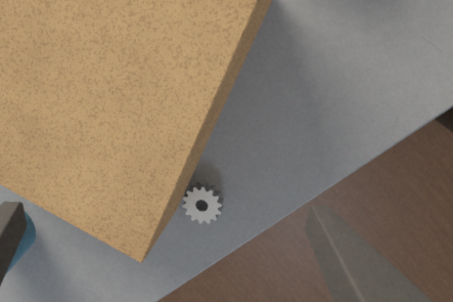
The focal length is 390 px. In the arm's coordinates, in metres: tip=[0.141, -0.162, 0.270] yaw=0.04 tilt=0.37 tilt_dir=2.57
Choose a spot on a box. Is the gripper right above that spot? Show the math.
Box: pixel (85, 61)
Going straight down, the gripper lands at: (242, 104)
Gap right in the image: about -0.090 m
Gap up in the image: about 0.037 m
Image right, in the arm's axes = (cos(yaw), sin(yaw)) = (cos(0.04), sin(0.04)) = (0.999, 0.040)
Image up, in the arm's axes = (-sin(yaw), cos(yaw)) = (-0.040, 0.999)
Move = gap right * image right + gap up * image up = -0.090 * (0.999, 0.040) + 0.037 * (-0.040, 0.999) = (-0.091, 0.033) m
New position = tip + move = (0.141, -0.162) + (-0.091, 0.033) = (0.050, -0.129) m
Length of the move = sqrt((-0.091)^2 + 0.033^2) = 0.097 m
Lined up (within 0.02 m)? 0.097 >= 0.02, so no
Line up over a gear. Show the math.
Gear: pixel (200, 209)
Going straight down, the gripper lands at: (242, 104)
Gap right in the image: about -0.028 m
Gap up in the image: about -0.094 m
Image right, in the arm's axes = (cos(yaw), sin(yaw)) = (cos(0.04), sin(0.04)) = (0.999, 0.040)
Image up, in the arm's axes = (-sin(yaw), cos(yaw)) = (-0.040, 0.999)
Move = gap right * image right + gap up * image up = -0.028 * (0.999, 0.040) + (-0.094) * (-0.040, 0.999) = (-0.024, -0.095) m
New position = tip + move = (0.141, -0.162) + (-0.024, -0.095) = (0.117, -0.257) m
Length of the move = sqrt((-0.024)^2 + (-0.095)^2) = 0.098 m
Lined up before moving (within 0.02 m)? 0.098 >= 0.02, so no
